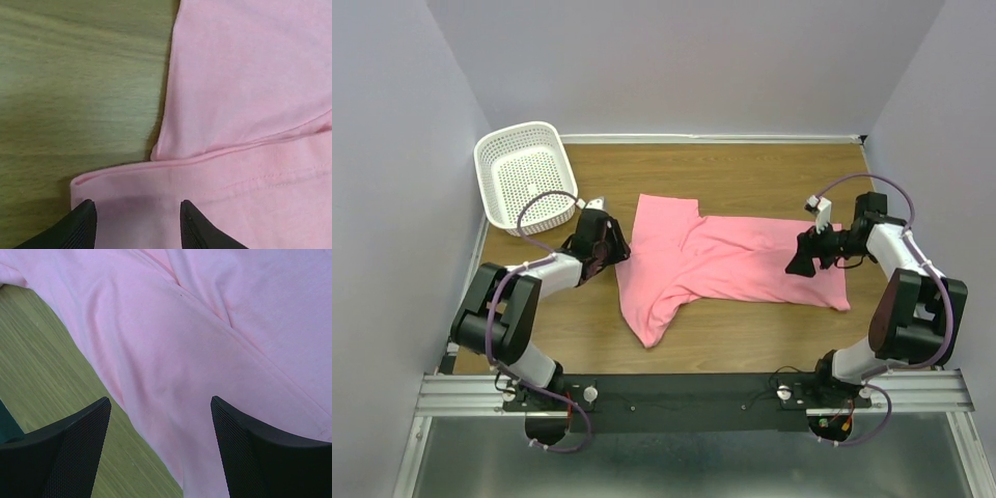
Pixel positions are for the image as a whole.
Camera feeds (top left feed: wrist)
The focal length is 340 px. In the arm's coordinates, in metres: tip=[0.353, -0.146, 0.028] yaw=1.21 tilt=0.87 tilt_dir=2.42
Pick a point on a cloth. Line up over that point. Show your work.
Cloth: pixel (219, 187)
Spot straight below the gripper: (125, 197)
Gap right in the image ≈ 0.051 m
Gap up in the image ≈ 0.001 m
Image right, in the arm's axes = (cos(yaw), sin(yaw)) = (cos(1.21), sin(1.21)) = (0.353, 0.936)
Image up, in the arm's axes = (-sin(yaw), cos(yaw)) = (-0.936, 0.353)
Move = gap right · image right + gap up · image up = 0.051 · (0.353, 0.936) + 0.001 · (-0.936, 0.353) = (0.017, 0.048) m
Target = tip + move = (0.353, -0.146) + (0.017, 0.048) = (0.370, -0.098) m
Length of the move = √(0.017² + 0.048²) = 0.051 m
Lined up to begin with (within 0.02 m)? 0.051 ≥ 0.02, so no
